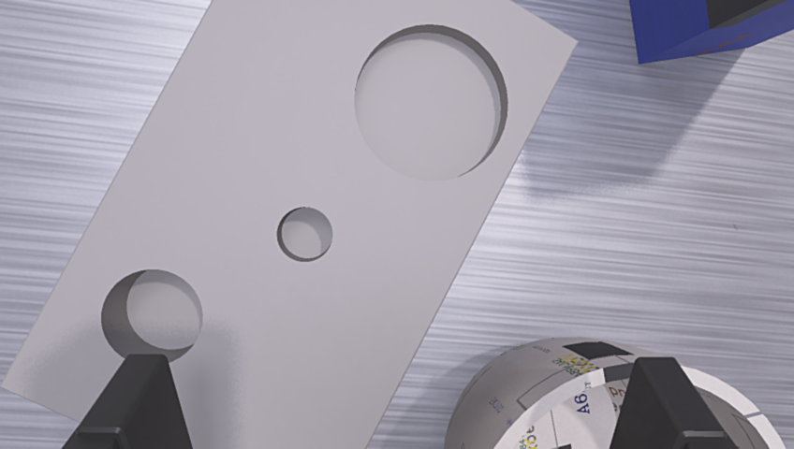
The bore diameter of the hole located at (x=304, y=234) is 0.5 in.
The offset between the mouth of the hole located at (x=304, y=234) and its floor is 0.4 in.
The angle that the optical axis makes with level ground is 83 degrees.
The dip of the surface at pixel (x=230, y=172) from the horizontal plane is 0 degrees.
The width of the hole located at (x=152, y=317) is 0.8 in.
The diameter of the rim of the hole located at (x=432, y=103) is 1.4 in.
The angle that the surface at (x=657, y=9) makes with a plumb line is 0 degrees.
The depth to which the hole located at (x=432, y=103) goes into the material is 0.2 in.
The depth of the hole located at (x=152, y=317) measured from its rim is 0.5 in.
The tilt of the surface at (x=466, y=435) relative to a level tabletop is 87 degrees.
